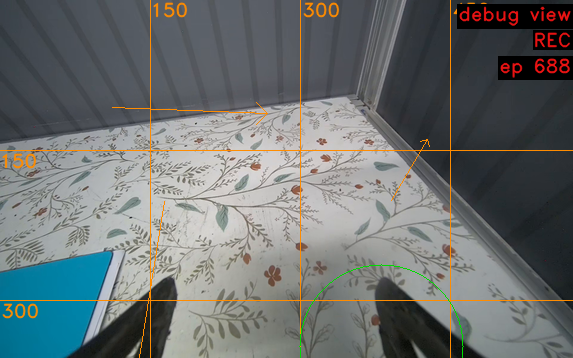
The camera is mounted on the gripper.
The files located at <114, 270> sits 20 cm from the camera.
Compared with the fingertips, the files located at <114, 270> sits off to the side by 16 cm left.
